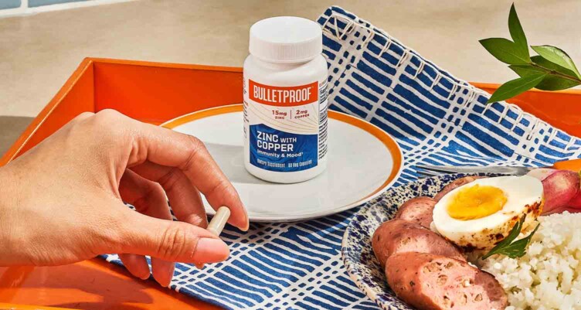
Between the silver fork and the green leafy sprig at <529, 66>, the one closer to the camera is the green leafy sprig.
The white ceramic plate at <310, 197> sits 645 millimetres from the camera.
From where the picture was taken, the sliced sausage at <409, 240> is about 553 millimetres away.
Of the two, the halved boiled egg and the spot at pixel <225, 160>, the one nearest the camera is the halved boiled egg.
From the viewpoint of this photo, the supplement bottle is 631 millimetres away.
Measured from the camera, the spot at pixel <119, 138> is 545 millimetres away.
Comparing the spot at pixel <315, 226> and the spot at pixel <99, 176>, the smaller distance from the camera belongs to the spot at pixel <99, 176>.
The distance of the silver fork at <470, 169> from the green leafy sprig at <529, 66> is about 120 millimetres.
